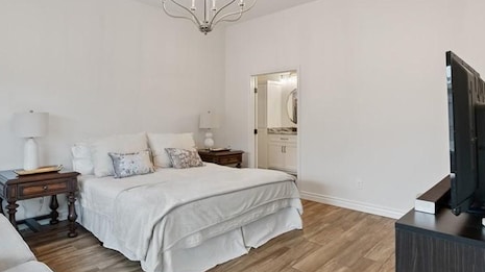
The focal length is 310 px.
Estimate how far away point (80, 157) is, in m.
3.629
